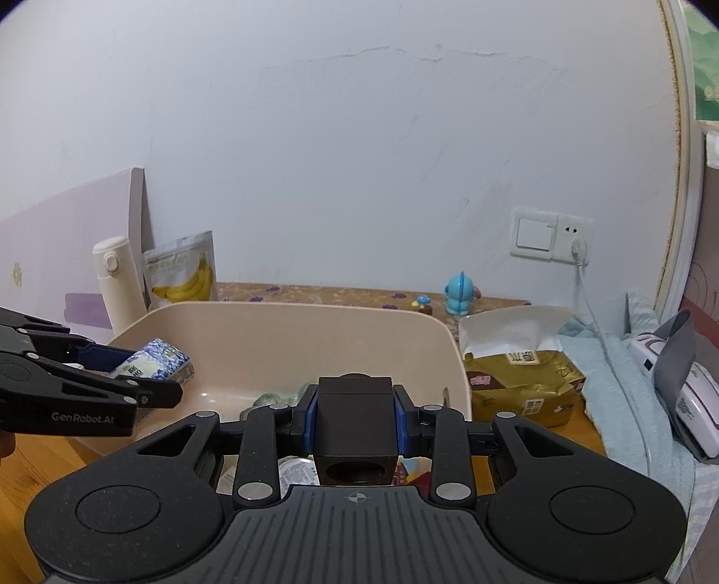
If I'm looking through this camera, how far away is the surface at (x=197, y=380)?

It's roughly 36 centimeters from the lens.

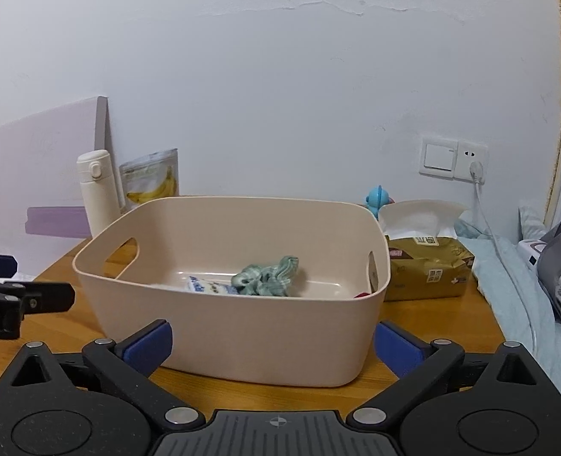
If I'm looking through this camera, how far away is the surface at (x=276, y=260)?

It's roughly 43 centimeters from the lens.

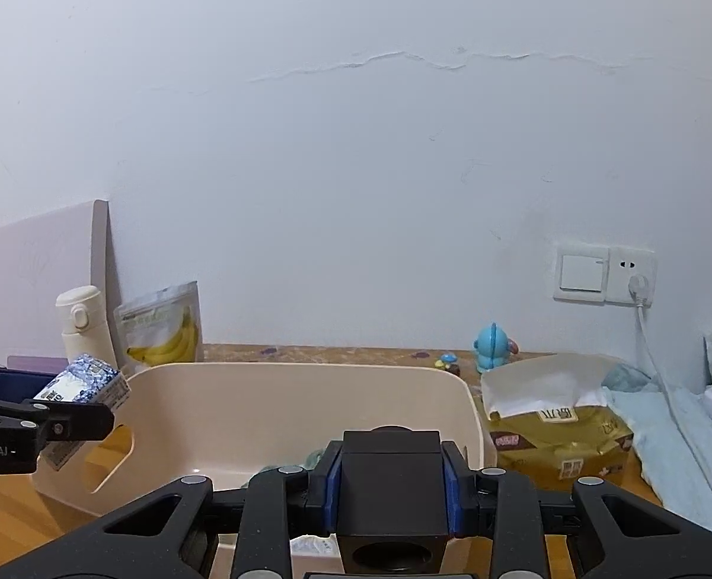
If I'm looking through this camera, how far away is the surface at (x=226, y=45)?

It's roughly 64 centimeters from the lens.

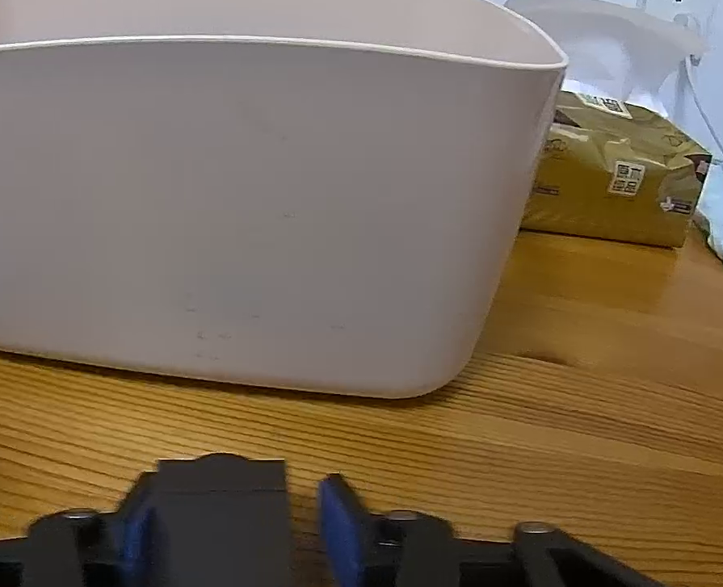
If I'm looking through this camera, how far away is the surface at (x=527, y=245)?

It's roughly 32 centimeters from the lens.

